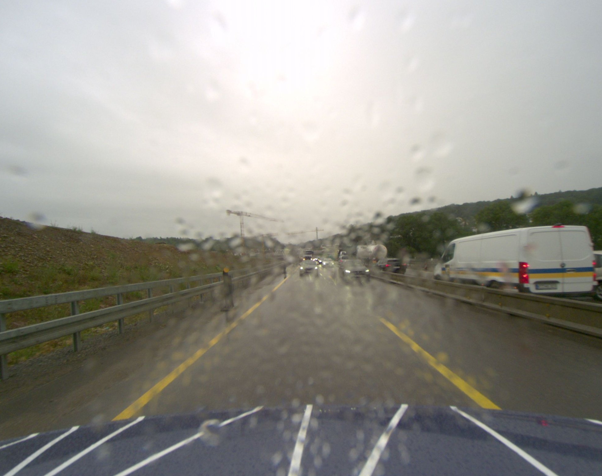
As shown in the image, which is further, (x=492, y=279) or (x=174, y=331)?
(x=492, y=279)

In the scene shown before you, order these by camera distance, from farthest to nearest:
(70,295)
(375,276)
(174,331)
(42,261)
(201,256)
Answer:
(201,256) → (375,276) → (42,261) → (70,295) → (174,331)

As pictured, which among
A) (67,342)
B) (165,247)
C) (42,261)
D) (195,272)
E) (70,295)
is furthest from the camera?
(165,247)

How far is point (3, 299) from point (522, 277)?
1551cm

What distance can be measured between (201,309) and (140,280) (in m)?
8.14

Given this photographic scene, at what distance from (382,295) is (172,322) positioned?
8329mm

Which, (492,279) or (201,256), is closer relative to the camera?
(492,279)

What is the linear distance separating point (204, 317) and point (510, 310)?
8840 mm

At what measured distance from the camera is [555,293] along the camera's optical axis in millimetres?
6280

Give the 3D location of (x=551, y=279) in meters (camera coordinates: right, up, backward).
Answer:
(5.95, -0.98, -6.37)

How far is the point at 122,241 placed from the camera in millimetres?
22629

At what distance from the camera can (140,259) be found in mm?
20854

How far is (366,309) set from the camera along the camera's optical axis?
8.94m

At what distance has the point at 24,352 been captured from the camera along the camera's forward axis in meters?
4.09

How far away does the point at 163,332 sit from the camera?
7.27 metres

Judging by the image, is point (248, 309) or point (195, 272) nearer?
point (248, 309)

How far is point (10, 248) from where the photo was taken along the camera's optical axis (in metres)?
12.4

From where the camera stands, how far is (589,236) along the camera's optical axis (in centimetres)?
636

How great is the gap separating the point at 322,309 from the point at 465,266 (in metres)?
5.36

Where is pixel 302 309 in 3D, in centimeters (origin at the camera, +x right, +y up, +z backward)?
(6, -248, -950)

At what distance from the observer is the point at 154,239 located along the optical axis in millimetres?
26838

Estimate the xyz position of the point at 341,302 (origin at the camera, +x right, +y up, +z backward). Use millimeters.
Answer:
(1627, -2545, -10765)

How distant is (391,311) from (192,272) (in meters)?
19.9
